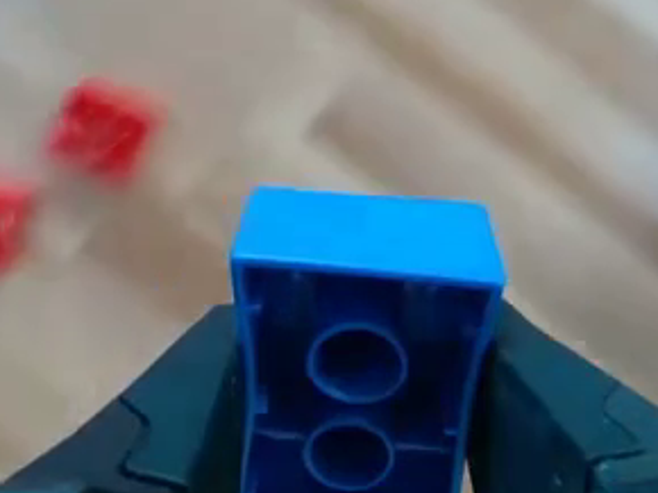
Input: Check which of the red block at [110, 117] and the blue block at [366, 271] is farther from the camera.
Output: The red block.
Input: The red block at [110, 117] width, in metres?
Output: Around 0.034 m.
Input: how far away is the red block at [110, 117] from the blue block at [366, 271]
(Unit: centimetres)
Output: Around 21.6 cm.
